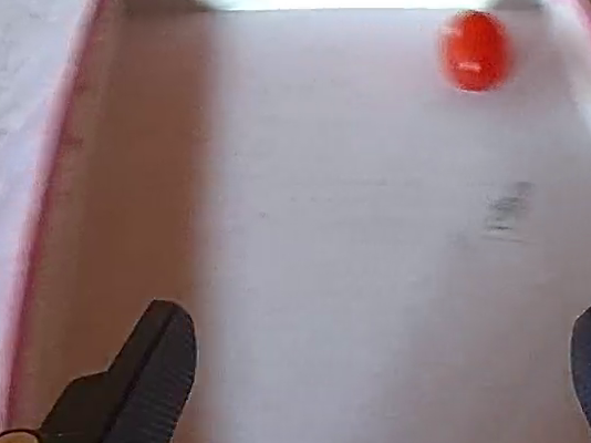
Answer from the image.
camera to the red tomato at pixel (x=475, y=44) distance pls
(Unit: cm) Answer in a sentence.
The red tomato at pixel (x=475, y=44) has a depth from the camera of 24.3 centimeters.
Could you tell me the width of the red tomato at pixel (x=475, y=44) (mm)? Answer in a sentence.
A grasp on the red tomato at pixel (x=475, y=44) requires a jaw opening of about 26 millimeters.
